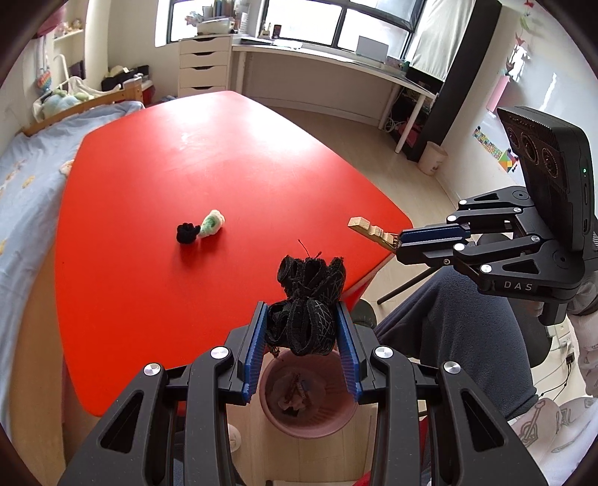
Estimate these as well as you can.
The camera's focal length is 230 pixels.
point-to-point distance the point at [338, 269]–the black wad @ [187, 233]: 18.7 cm
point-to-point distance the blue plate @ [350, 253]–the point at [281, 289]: Not in view
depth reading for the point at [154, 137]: 37.2 cm
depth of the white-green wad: 24.7 cm
